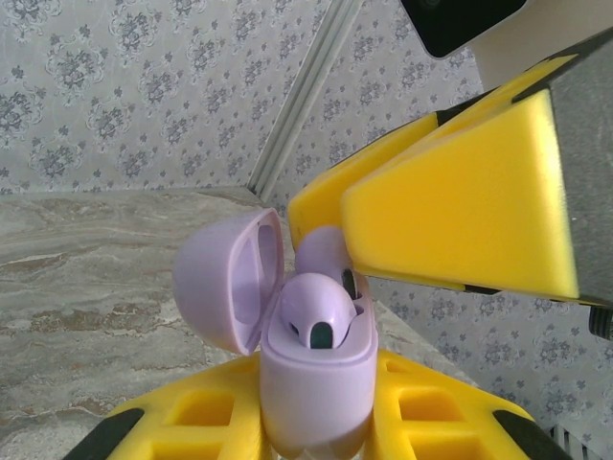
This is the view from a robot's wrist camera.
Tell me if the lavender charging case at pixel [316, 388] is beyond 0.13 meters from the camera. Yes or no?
No

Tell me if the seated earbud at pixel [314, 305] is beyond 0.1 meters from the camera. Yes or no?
No

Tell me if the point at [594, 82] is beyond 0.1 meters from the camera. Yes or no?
No

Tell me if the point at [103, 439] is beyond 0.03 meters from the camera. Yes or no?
Yes

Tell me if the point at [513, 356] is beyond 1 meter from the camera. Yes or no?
No

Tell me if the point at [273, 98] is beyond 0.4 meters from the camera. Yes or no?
Yes

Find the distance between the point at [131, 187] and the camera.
0.627 meters

